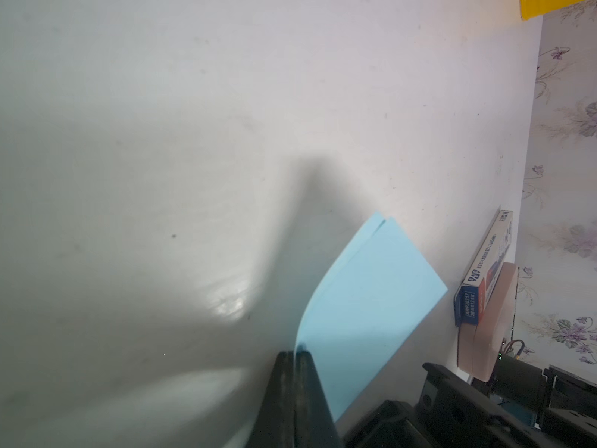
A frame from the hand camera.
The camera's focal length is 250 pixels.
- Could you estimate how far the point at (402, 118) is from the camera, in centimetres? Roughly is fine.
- 13 centimetres
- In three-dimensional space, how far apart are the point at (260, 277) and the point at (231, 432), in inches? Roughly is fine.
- 2 inches
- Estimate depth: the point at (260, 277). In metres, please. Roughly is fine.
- 0.09 metres
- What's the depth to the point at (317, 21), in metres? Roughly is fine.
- 0.09 metres
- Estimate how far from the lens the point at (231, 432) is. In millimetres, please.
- 87 millimetres
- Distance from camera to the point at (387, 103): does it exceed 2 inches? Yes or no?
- Yes
